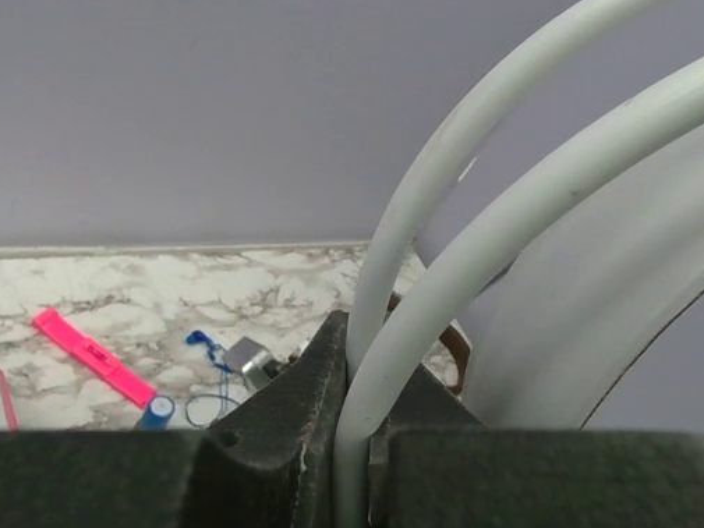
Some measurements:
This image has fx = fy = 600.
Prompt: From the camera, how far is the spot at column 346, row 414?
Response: Approx. 8.8cm

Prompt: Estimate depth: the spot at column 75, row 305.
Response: Approx. 74.5cm

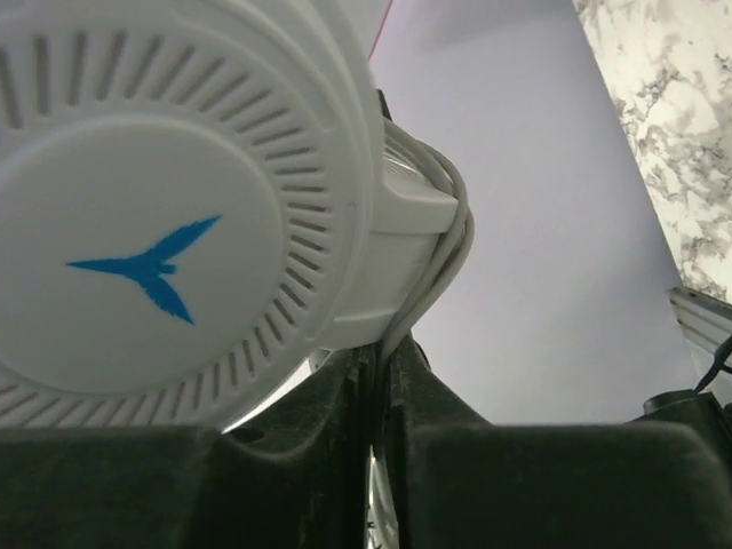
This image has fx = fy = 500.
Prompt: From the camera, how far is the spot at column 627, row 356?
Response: Approx. 65.8cm

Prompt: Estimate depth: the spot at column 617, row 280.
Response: Approx. 64.6cm

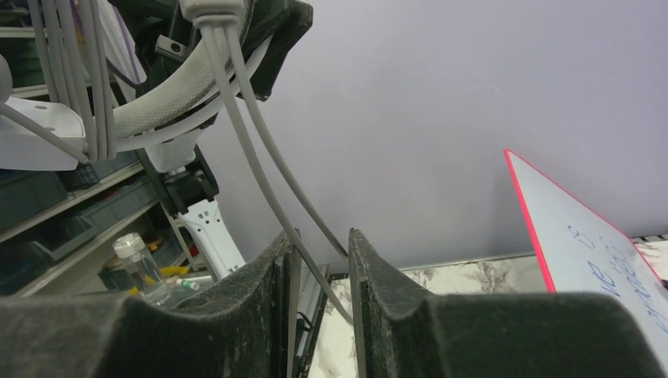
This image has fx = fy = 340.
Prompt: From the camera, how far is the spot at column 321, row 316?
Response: Approx. 72.1cm

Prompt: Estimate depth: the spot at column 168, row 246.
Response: Approx. 278.9cm

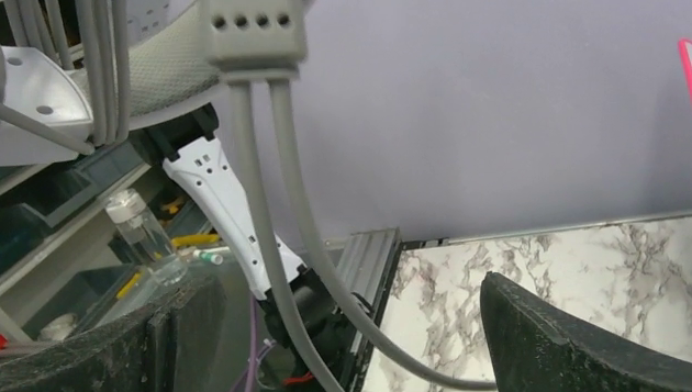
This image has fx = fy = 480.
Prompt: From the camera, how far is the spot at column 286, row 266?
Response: Approx. 56.8cm

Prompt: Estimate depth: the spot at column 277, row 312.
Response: Approx. 56.7cm

